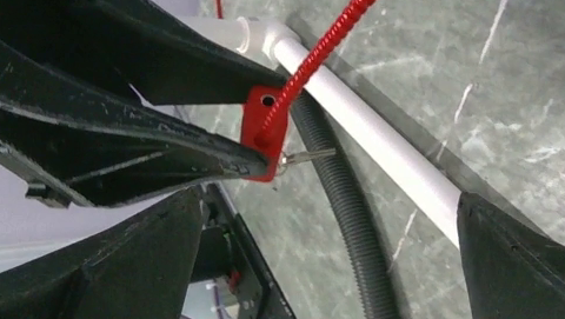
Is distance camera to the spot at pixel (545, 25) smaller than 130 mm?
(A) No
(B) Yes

A

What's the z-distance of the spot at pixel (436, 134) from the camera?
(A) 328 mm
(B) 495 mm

A

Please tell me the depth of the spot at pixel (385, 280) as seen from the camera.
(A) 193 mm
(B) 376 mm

B

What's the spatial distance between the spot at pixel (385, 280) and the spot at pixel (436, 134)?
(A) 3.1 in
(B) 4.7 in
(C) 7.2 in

B

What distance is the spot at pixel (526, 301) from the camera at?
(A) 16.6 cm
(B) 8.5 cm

B

